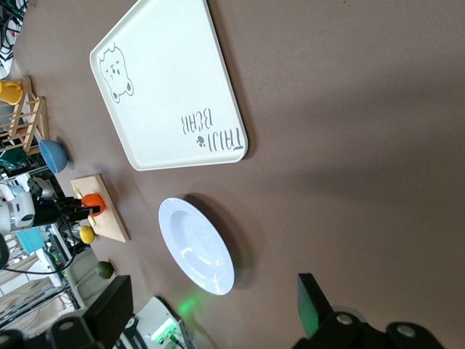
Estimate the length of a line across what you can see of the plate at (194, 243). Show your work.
Physical size ≈ 21.7 cm
Edge pixels: (166, 199), (226, 293)
Size in pixels = √((226 - 166)² + (293 - 199)²) = 112 px
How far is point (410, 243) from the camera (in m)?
0.293
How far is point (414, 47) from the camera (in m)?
0.227
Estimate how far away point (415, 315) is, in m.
0.321
